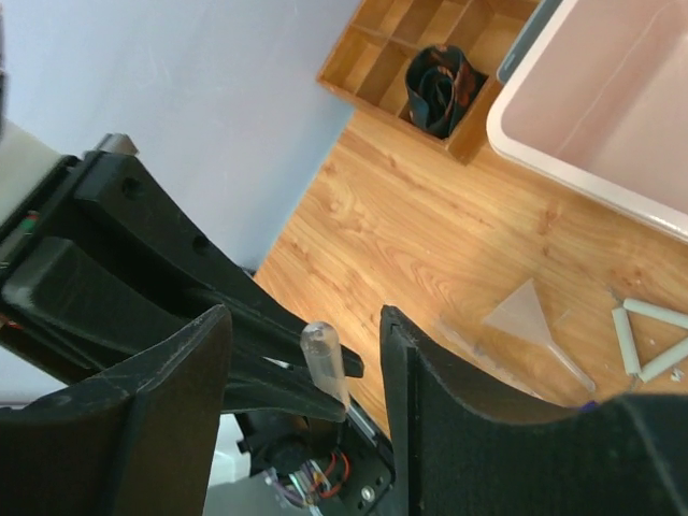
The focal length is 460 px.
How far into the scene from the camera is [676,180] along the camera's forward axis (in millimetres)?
400

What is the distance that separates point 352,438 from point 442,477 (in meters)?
0.494

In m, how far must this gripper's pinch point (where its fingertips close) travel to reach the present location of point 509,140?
0.262

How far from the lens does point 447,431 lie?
0.062 meters

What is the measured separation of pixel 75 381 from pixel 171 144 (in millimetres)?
475

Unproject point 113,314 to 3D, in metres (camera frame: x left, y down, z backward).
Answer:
(0.072, 0.018, -0.140)

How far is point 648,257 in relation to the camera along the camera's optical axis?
402 mm

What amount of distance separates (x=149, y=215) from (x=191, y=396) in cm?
7.9

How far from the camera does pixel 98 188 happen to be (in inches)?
5.52

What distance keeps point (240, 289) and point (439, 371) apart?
0.100m

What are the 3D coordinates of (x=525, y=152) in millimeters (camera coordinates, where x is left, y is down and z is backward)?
(-130, -76, -337)

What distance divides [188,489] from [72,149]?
0.531 metres

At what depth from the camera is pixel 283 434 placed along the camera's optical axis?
0.433 metres

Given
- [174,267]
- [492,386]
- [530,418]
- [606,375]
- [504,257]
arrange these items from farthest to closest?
[504,257]
[606,375]
[174,267]
[492,386]
[530,418]

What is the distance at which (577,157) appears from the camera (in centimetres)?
44.4

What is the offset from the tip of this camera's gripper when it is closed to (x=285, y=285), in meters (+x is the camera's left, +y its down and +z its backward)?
(0.072, 0.021, -0.517)

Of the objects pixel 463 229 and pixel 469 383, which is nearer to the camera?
pixel 469 383

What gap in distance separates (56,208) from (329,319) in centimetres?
47.7

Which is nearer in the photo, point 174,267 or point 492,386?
point 492,386

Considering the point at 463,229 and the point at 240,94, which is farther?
the point at 240,94

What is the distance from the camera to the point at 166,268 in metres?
0.161

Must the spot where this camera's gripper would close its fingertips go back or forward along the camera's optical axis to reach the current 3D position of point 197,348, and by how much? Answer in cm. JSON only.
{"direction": "back", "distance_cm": 4.7}

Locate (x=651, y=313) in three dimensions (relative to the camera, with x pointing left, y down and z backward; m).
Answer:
(-0.251, 0.045, -0.385)

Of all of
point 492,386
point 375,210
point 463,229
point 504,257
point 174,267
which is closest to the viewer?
point 492,386

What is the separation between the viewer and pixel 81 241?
0.474 feet

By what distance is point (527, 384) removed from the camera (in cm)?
43.7

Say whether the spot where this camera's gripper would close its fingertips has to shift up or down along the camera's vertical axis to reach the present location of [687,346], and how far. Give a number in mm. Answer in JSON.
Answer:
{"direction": "down", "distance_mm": 50}
